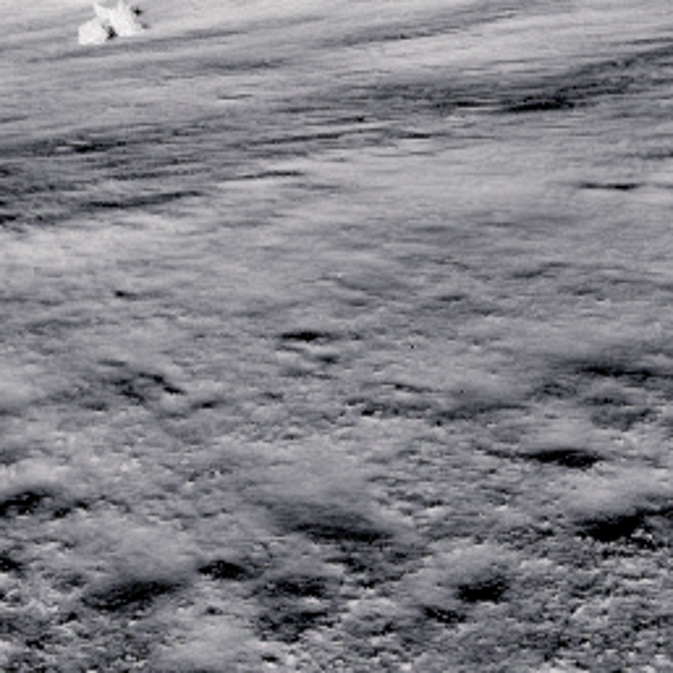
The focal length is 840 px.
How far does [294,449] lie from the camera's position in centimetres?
903

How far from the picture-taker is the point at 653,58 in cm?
3142

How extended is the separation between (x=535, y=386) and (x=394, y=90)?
2356cm

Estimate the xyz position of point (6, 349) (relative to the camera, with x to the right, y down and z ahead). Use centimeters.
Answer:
(-483, 14, 1194)

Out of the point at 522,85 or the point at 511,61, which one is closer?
the point at 522,85

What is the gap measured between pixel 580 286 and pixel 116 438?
675cm

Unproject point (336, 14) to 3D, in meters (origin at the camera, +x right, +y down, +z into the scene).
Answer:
(0.01, -25.78, 63.61)

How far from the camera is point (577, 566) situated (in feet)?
23.8

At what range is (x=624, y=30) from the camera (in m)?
39.5

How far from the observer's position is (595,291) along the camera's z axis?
39.7 feet

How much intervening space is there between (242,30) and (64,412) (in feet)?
195

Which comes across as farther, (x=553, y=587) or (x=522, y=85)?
(x=522, y=85)

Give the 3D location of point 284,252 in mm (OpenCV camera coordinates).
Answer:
(-971, -1574, 14822)

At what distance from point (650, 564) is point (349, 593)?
2315 mm

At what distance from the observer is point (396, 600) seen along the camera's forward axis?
7.01m

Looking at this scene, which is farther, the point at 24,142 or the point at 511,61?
the point at 511,61

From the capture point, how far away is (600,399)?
9.50 metres

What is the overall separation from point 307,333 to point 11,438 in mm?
4063

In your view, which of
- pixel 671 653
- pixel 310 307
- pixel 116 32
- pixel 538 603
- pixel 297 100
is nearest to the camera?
pixel 671 653

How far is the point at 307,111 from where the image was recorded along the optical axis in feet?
94.7

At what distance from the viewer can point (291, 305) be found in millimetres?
12583

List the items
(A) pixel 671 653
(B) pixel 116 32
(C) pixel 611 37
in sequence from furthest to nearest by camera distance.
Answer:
(B) pixel 116 32
(C) pixel 611 37
(A) pixel 671 653

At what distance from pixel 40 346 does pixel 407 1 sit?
5902cm
